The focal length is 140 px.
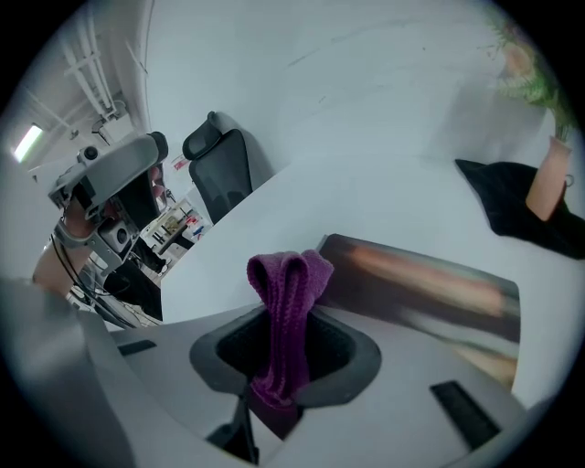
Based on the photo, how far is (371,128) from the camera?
0.885 ft

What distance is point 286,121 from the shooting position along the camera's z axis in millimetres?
388

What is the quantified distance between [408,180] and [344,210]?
0.481ft

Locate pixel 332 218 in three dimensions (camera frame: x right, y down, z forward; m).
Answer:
(0.064, -0.027, 0.211)

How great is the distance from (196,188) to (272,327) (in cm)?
136.0

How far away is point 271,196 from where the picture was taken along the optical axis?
1.183 ft

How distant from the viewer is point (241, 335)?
0.213 feet

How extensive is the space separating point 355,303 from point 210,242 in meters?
0.327

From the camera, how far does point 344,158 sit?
0.361m

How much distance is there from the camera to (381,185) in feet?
0.725

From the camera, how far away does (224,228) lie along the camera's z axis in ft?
1.086

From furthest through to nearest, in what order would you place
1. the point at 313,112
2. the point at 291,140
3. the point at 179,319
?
the point at 291,140 → the point at 313,112 → the point at 179,319

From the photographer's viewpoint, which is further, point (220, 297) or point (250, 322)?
point (220, 297)

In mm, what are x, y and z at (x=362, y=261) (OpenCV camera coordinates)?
(75, 28, 135)

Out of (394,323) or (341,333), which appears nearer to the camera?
(341,333)

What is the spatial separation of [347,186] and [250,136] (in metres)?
0.522

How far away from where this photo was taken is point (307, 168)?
1.342 ft
